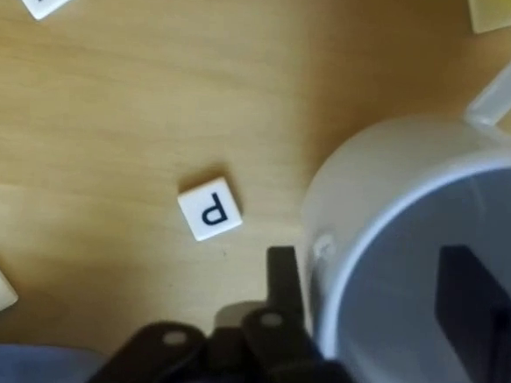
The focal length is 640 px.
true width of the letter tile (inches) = 0.8
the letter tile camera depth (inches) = 9.1
